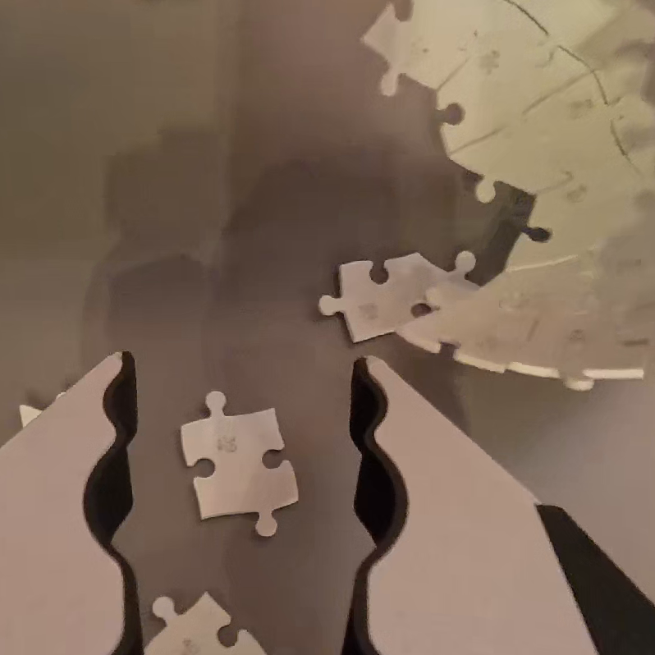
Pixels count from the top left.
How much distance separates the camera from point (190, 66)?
22.3 cm or so.
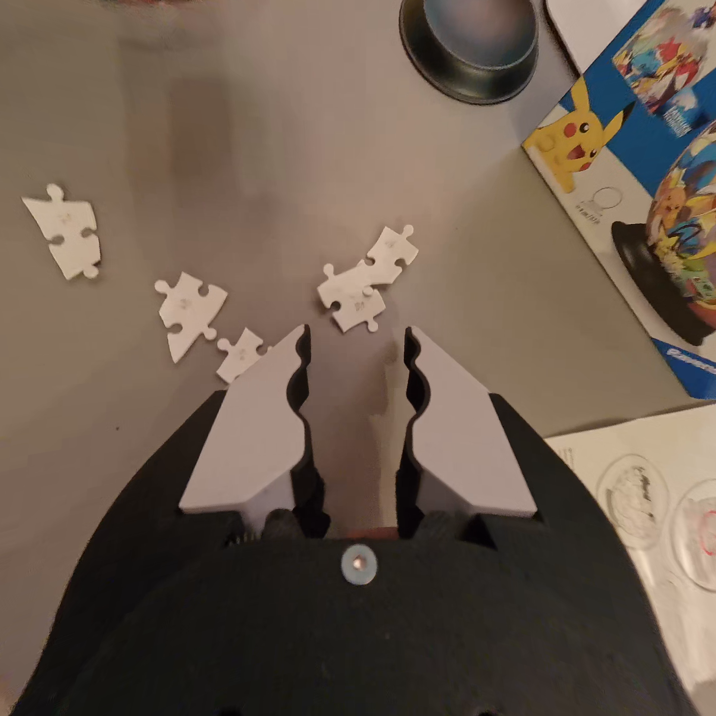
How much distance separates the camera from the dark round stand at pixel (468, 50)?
17.2 cm or so.
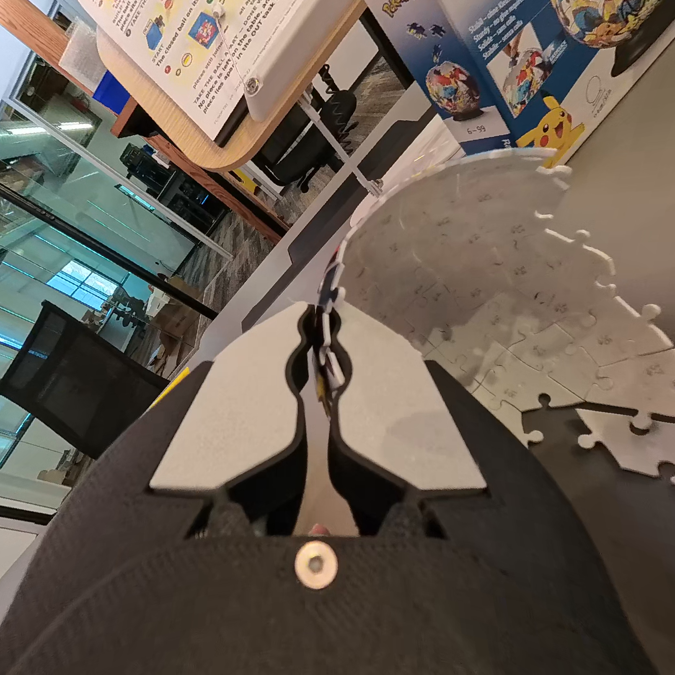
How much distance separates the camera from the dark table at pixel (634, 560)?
12.5 cm or so.
